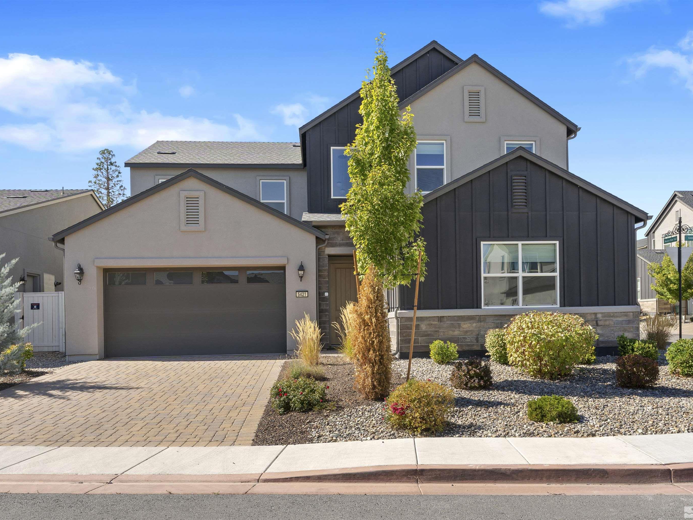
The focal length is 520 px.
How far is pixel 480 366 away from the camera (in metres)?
9.35

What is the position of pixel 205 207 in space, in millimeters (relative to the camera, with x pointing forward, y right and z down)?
(14151, -3819, -1410)

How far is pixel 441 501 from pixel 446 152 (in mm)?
12479

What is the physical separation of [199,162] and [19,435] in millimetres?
12547

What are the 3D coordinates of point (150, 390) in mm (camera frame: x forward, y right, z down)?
(10026, -3758, 2500)

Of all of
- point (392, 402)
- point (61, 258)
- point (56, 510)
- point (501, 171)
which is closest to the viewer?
point (56, 510)

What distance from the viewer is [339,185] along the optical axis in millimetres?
16546

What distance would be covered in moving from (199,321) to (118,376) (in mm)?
3272

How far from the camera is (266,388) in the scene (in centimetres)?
994

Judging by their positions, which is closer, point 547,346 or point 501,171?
point 547,346

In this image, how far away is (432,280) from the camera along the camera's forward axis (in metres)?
12.6

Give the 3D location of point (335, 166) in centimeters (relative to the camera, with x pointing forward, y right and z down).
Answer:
(1662, -34, -295)

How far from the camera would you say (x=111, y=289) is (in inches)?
568

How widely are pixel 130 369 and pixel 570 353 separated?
9.68 m

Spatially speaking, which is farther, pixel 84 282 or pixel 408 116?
pixel 84 282

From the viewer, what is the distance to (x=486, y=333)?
12.6 m

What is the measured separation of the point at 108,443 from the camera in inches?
275

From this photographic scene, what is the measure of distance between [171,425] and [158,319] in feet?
23.8

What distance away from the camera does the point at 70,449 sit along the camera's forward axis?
680cm

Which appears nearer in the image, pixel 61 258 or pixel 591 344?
pixel 591 344

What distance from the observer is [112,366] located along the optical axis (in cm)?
1290

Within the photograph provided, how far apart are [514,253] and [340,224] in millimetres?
4960

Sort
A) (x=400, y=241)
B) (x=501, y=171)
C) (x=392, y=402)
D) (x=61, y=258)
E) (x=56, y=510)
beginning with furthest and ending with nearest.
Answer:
(x=61, y=258), (x=501, y=171), (x=400, y=241), (x=392, y=402), (x=56, y=510)
